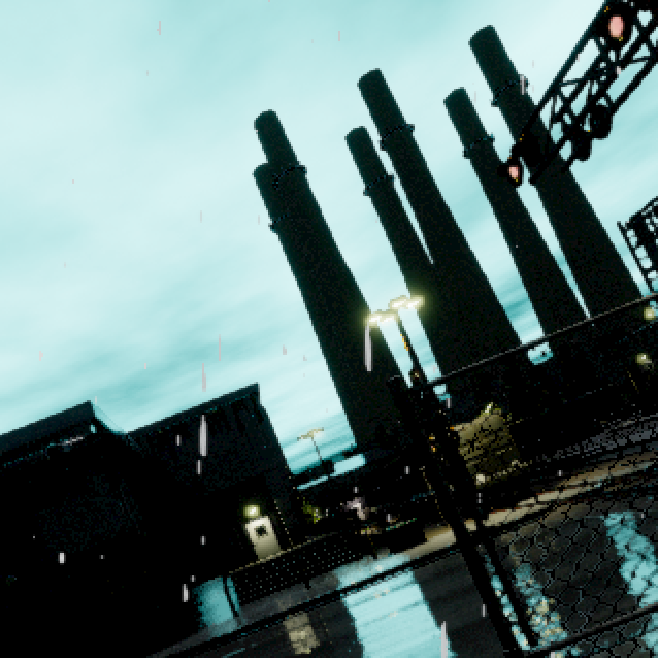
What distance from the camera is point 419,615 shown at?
14141 millimetres

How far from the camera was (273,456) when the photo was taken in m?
56.9

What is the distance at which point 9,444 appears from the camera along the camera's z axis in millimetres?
25524

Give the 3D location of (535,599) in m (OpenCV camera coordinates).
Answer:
(3.71, 5.03, 12.06)

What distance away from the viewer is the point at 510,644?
3479mm

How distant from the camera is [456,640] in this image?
36.1 ft

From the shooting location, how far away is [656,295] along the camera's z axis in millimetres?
4262

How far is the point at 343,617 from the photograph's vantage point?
17.4 metres

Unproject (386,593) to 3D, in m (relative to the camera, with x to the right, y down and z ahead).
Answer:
(1.68, 8.00, 19.11)

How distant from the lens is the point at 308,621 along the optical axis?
18924 millimetres

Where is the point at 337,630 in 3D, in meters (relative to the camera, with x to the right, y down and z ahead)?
(0.20, 7.72, 15.88)

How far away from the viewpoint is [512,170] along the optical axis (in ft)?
54.0
